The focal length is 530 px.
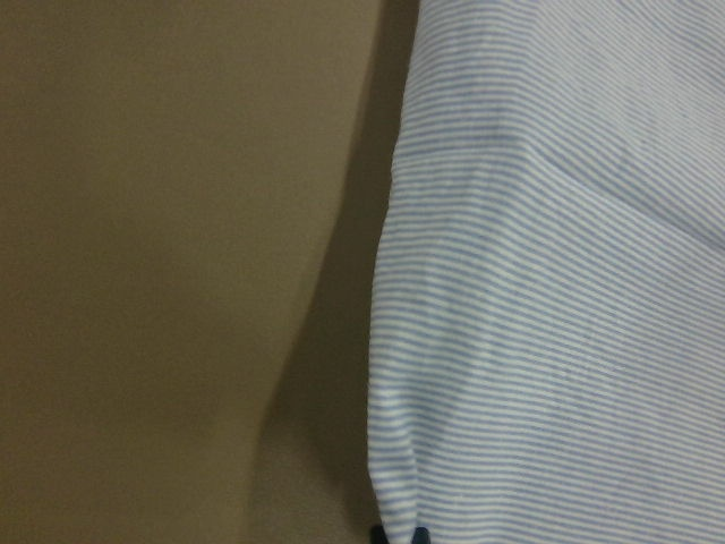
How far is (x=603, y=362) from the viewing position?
0.19 meters

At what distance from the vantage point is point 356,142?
172 millimetres

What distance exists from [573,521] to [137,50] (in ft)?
0.68

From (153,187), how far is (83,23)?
0.05 meters

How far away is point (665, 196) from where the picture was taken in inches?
7.40

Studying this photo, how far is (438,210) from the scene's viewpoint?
0.16 m

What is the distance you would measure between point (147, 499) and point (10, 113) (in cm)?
11.5

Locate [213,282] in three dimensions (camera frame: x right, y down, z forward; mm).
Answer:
(-45, 2, 158)

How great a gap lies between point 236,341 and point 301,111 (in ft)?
0.25

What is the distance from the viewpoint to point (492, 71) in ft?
0.53

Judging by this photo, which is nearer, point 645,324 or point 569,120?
point 569,120

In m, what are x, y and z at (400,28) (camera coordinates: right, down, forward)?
(0.013, -0.084, 0.179)

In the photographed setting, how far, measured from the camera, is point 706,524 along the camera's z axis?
0.20 metres

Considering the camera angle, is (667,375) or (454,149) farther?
(667,375)

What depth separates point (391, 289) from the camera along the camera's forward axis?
15.5cm

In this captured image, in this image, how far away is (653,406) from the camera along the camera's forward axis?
0.20 metres

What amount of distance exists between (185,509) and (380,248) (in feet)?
0.31

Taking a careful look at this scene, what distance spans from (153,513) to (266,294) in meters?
0.07

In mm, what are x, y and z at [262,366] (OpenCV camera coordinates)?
(-31, 28, 161)

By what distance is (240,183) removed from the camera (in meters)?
0.16

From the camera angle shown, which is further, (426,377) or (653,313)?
(653,313)
